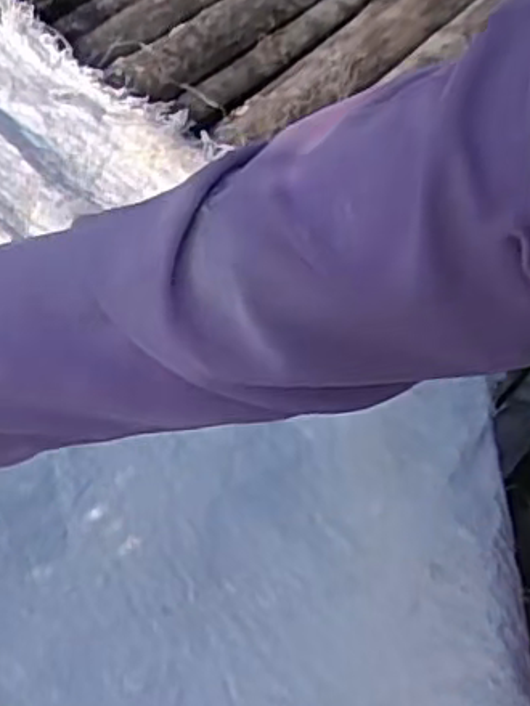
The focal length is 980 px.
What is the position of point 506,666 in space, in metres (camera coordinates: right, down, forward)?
(0.105, 0.137, 0.443)

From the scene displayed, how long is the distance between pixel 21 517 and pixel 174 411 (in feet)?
0.770

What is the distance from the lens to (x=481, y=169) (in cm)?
27.6

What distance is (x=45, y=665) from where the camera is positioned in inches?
20.39

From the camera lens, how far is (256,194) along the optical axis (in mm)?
327

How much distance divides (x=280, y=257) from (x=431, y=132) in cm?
6.1

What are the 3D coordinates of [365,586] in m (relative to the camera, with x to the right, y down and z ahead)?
(0.051, 0.121, 0.514)

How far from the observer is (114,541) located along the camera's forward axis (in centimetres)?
56.5

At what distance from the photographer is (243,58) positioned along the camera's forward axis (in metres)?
0.845

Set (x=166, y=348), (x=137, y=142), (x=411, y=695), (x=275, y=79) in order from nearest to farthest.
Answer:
(x=166, y=348), (x=411, y=695), (x=137, y=142), (x=275, y=79)

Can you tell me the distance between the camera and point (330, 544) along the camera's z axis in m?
0.541

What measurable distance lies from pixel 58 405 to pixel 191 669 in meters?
0.202

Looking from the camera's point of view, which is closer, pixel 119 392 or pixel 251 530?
pixel 119 392

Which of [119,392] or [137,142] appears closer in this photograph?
[119,392]

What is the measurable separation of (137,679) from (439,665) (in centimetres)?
15.8

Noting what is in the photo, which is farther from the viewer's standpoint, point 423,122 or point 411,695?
point 411,695

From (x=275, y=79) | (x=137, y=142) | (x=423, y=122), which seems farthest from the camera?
(x=275, y=79)

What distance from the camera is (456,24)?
0.862 metres

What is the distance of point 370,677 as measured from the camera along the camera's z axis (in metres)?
0.488

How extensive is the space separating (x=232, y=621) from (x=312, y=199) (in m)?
0.293

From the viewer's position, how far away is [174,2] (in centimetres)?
85.8

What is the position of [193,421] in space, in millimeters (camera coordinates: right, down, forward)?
(-29, 27, 393)

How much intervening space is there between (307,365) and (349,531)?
215 mm
